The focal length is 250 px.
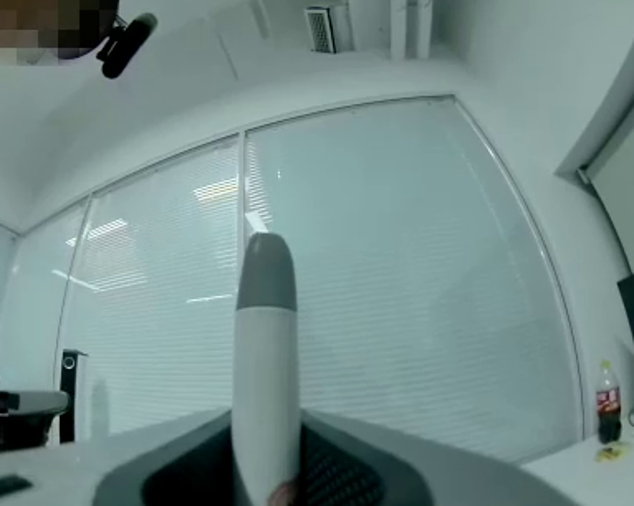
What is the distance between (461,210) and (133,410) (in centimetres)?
148.9

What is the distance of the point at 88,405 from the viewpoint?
0.709 metres

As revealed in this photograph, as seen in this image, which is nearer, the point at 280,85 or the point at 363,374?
the point at 363,374

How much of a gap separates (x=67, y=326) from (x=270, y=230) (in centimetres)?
122.6

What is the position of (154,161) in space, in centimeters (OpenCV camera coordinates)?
(-92.6, -57.4, 126.8)

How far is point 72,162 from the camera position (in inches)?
62.24

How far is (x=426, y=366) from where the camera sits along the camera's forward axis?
69.0 cm

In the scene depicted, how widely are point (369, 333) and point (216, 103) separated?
161.0 centimetres

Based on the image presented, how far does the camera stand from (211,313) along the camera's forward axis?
0.844m

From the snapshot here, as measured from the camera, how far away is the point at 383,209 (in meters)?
0.945

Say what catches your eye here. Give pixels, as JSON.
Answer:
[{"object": "white broom handle", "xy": [265, 366]}]

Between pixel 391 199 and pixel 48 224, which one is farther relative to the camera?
pixel 48 224

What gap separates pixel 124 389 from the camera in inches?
29.05

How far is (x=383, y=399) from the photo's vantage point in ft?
2.174

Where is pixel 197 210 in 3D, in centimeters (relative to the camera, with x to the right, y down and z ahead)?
(-53.8, -20.6, 106.8)

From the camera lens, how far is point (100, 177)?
4.444 feet

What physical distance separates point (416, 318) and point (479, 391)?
11.79 inches

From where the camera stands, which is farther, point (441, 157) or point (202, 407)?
point (441, 157)
